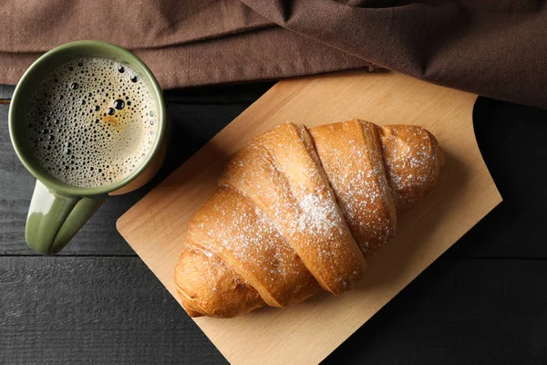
Tell me the actual length of the green ceramic mug at (62, 196). Tell me briefly.
=> Probably 115 millimetres.
Tell me the actual length of the croissant at (301, 214). Tell me briefly.
=> Probably 165 millimetres.
Planning a pinch grasp: is the croissant at (301, 214) narrower than the 200 millimetres finger gap?
=> yes
Not the length, the width: how wide is the green ceramic mug at (62, 196)? Tell me briefly.
=> Somewhere near 79 millimetres.
The green ceramic mug at (62, 196) — depth? Tell me briefly.
=> I'd say 460 millimetres.
How far does the croissant at (301, 214) lie from the point of view of this shot? Tell me briefly.
=> It's about 463 millimetres away.
